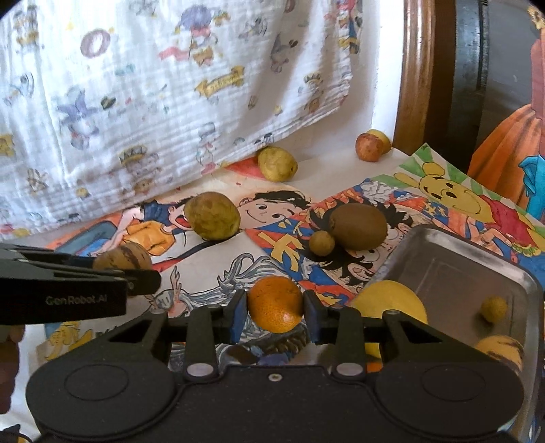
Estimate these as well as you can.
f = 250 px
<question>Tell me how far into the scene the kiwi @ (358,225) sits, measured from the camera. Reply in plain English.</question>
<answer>Seen from the camera, the kiwi @ (358,225) lies at a depth of 10.0 in.</answer>
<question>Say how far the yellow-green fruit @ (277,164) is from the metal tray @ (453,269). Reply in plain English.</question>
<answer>A string stretched from the yellow-green fruit @ (277,164) to the metal tray @ (453,269) would measure 11.3 in.</answer>
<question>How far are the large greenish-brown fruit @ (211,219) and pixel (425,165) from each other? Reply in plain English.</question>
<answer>The distance separating the large greenish-brown fruit @ (211,219) and pixel (425,165) is roughly 18.8 in.</answer>
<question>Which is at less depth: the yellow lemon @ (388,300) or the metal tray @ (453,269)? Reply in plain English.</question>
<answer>Between the yellow lemon @ (388,300) and the metal tray @ (453,269), the lens is nearest to the yellow lemon.</answer>
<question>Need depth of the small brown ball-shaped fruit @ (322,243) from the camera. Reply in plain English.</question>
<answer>Measured from the camera, the small brown ball-shaped fruit @ (322,243) is 9.9 in away.</answer>
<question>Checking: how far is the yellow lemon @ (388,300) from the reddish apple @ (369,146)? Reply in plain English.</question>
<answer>Going straight from the yellow lemon @ (388,300) to the reddish apple @ (369,146) covers 16.2 in.</answer>
